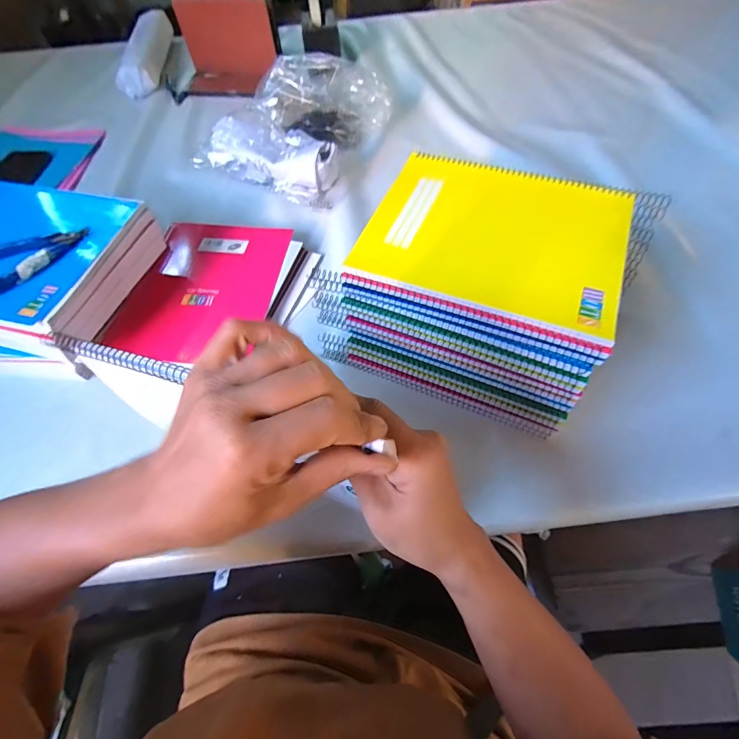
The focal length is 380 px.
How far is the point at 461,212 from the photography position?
15.53 inches

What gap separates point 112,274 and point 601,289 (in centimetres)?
52.3

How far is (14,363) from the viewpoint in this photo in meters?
0.47

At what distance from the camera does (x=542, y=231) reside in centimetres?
37.7

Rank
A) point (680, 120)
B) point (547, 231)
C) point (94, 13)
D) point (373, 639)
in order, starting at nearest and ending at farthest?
point (547, 231)
point (373, 639)
point (680, 120)
point (94, 13)

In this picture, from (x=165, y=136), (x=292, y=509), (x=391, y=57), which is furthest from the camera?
(x=391, y=57)

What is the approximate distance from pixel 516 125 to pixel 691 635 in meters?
1.13

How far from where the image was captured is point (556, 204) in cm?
39.0

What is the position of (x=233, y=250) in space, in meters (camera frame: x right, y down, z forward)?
(-0.199, -0.175, 0.564)

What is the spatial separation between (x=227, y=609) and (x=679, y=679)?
0.97m

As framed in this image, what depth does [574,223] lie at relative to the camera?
1.229ft

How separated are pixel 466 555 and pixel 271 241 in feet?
1.64

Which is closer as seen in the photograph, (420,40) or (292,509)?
(292,509)

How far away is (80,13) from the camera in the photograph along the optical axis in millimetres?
1224

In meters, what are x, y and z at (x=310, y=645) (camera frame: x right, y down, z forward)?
(-0.062, 0.292, 0.403)

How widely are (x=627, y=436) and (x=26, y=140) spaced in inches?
44.71

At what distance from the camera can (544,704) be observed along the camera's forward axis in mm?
258

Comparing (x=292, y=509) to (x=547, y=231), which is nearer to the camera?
(x=292, y=509)

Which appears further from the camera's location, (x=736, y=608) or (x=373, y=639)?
(x=736, y=608)

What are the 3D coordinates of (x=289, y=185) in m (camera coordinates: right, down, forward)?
(-0.131, -0.305, 0.633)

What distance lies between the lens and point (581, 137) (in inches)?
26.23

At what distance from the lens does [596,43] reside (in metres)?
0.81

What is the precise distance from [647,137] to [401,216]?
1.793 feet
